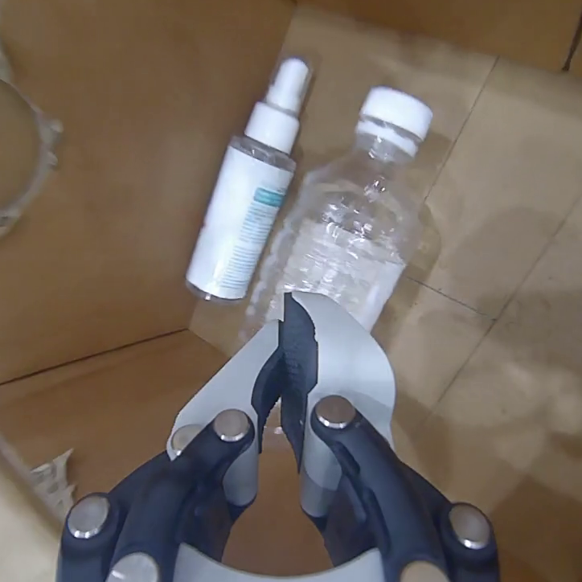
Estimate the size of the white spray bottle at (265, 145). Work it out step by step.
Real size ≈ 13.9 cm
Edges: (215, 298), (295, 58)
Size in pixels = sqrt((295 - 215)^2 + (298 - 58)^2) = 253 px
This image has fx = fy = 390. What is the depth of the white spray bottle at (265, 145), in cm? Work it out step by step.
Distance = focal length * real size / size in pixels = 390 * 13.9 / 253 = 21.4 cm
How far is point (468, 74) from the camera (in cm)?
17.7
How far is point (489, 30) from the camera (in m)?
0.150
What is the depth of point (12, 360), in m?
0.185
